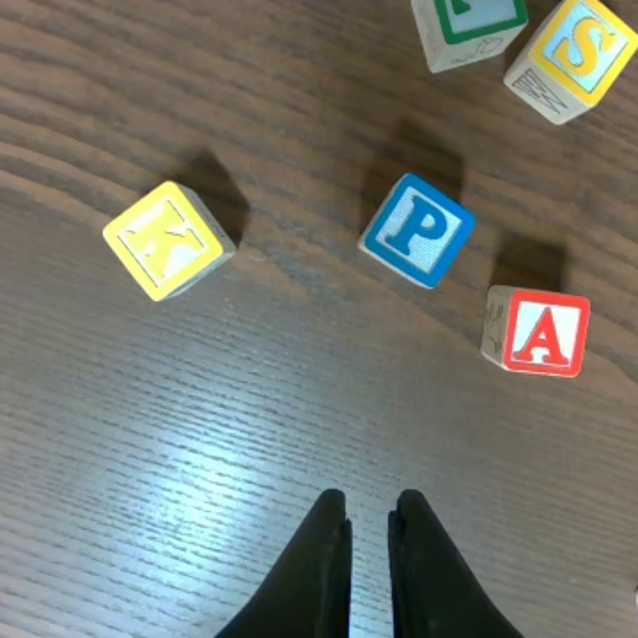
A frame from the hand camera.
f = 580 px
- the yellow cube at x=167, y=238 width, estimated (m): 0.03
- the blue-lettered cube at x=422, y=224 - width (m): 0.03
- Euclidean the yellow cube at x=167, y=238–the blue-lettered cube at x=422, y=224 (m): 0.09
